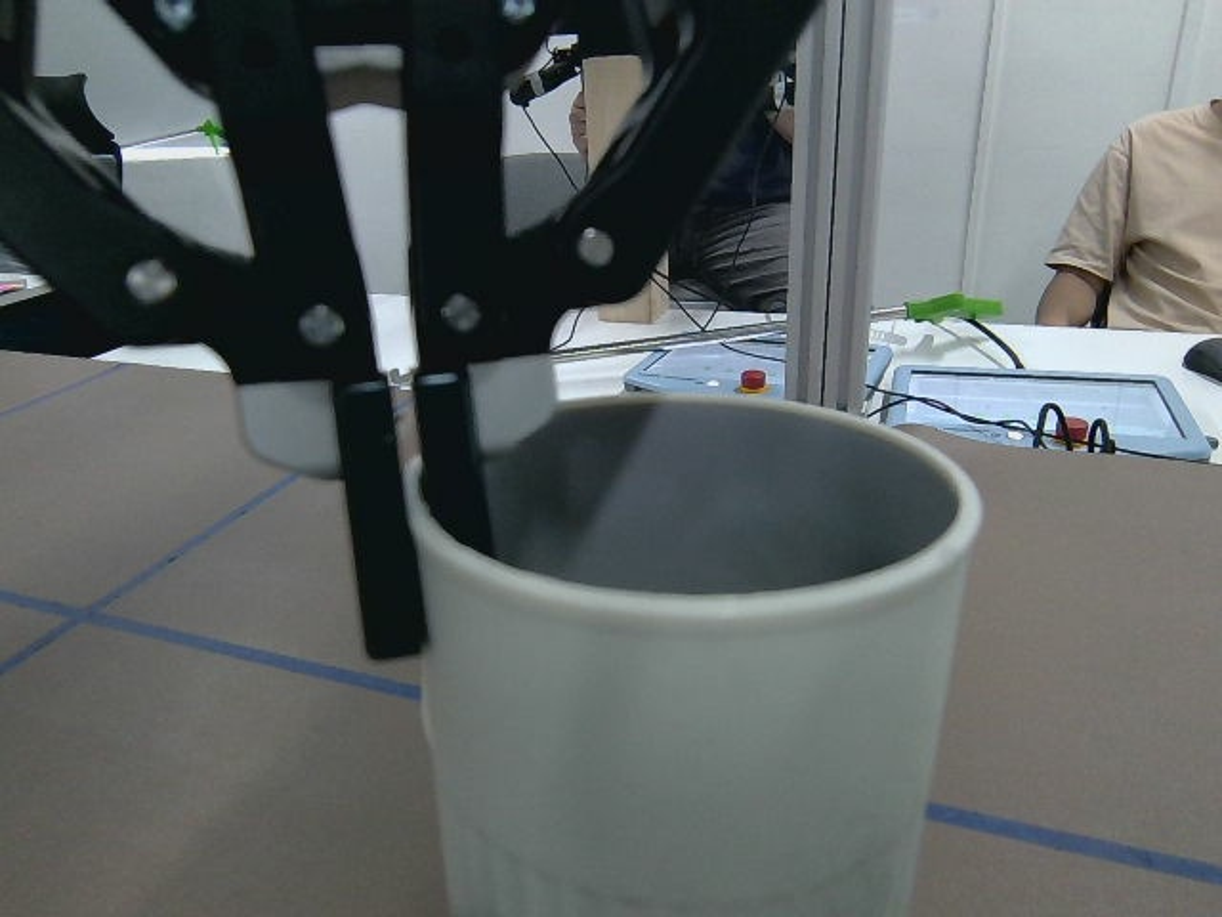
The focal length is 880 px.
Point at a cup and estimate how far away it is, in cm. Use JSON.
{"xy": [684, 686], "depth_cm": 10.2}
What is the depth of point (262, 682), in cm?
47.9
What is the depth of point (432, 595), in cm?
12.2
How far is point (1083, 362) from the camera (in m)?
1.15
